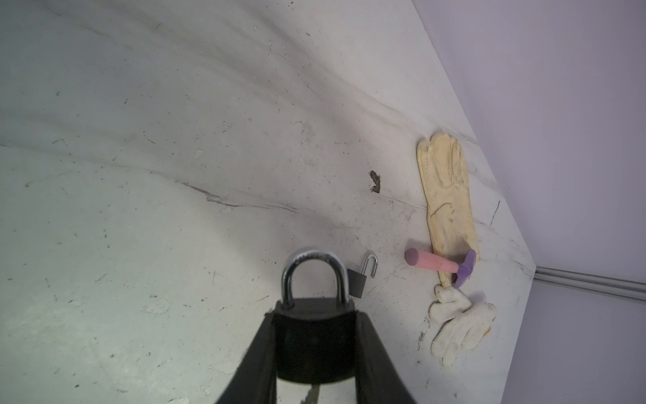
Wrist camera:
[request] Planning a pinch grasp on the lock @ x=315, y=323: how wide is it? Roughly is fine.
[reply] 3 centimetres
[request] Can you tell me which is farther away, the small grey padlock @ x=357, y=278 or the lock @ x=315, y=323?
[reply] the small grey padlock
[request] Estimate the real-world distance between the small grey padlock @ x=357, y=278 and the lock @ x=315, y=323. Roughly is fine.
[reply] 22 centimetres
